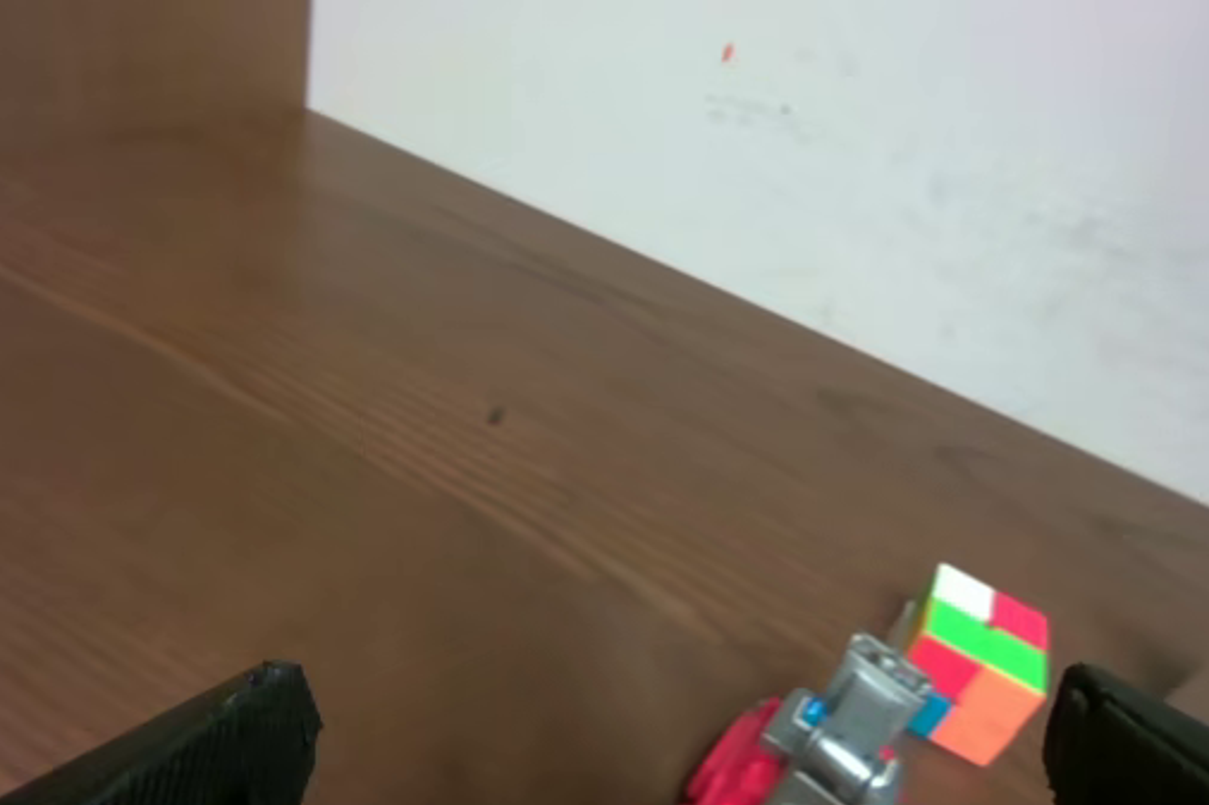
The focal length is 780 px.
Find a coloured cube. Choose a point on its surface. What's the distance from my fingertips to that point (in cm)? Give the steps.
Where the fingertips would meet: at (662, 706), depth ≈ 9.5 cm
Coloured cube: at (980, 643), depth ≈ 30.1 cm
Forward = object depth - fingertip depth = 30.1 - 9.5 = 20.6 cm
Right of the fingertips ≈ 12.2 cm
Down from the fingertips ≈ 4.9 cm
Straight-line distance = √(forward² + right² + down²) = √(20.6² + 12.2² + 4.9²) = 24.4 cm
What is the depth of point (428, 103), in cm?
64.8
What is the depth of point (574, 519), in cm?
36.3
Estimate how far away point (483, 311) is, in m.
0.492
